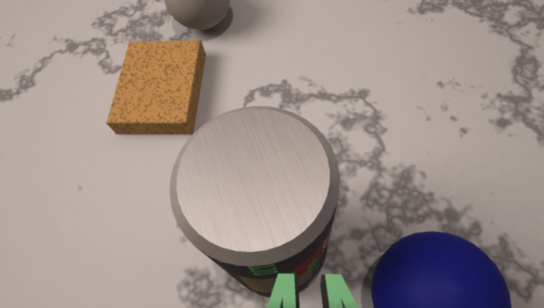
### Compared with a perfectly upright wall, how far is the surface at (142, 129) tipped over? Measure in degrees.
approx. 0 degrees

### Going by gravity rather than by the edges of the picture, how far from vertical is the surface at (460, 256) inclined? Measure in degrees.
approx. 64 degrees

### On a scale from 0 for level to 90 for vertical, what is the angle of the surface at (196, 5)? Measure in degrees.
approx. 65 degrees

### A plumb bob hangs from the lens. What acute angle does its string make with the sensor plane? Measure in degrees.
approx. 63 degrees

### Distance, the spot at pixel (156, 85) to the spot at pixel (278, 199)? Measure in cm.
approx. 19.7 cm

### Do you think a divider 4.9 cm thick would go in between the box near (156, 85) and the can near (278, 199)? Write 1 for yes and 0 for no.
1

